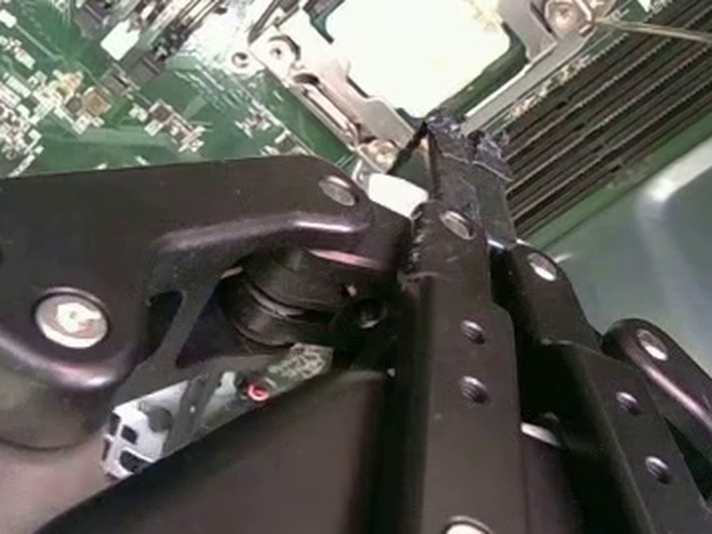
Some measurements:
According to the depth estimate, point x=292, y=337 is 0.110 meters from the camera.
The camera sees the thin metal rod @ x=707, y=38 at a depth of 0.226 meters.
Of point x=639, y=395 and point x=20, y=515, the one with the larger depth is point x=639, y=395.
